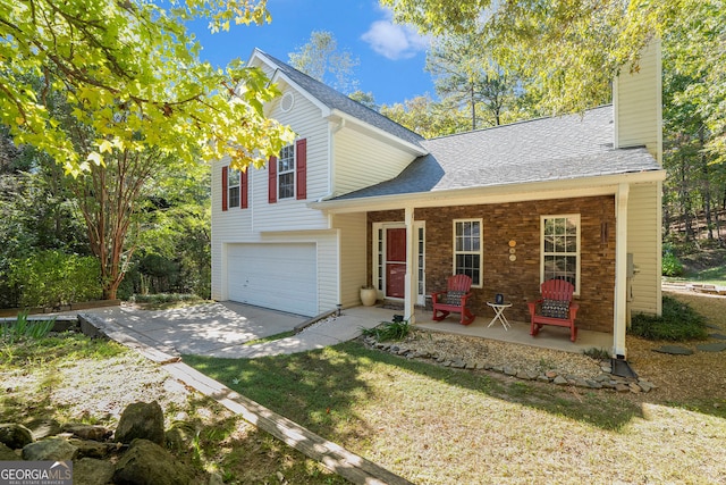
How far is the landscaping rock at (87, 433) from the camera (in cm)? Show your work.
Endpoints: (62, 429), (112, 433)
Physical span ≈ 40.0 cm
Span in the image = sqrt((112 - 62)^2 + (433 - 429)^2) = 50 px
Focal length ≈ 330 px
Depth = focal length * physical span / span in the image = 330 * 40.0 / 50 = 264.0 cm
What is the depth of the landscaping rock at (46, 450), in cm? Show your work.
Endpoints: (22, 449), (78, 450)
Physical span ≈ 35.0 cm
Span in the image = sqrt((78 - 22)^2 + (450 - 449)^2) = 56 px
Depth = focal length * physical span / span in the image = 330 * 35.0 / 56 = 206.2 cm
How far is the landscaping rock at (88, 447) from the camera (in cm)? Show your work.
Endpoints: (69, 442), (113, 447)
Physical span ≈ 31.1 cm
Span in the image = sqrt((113 - 69)^2 + (447 - 442)^2) = 44 px
Depth = focal length * physical span / span in the image = 330 * 31.1 / 44 = 233.2 cm
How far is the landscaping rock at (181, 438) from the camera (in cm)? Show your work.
Endpoints: (165, 435), (195, 435)
Physical span ≈ 25.3 cm
Span in the image = 195 - 165 = 30 px
Depth = focal length * physical span / span in the image = 330 * 25.3 / 30 = 278.3 cm
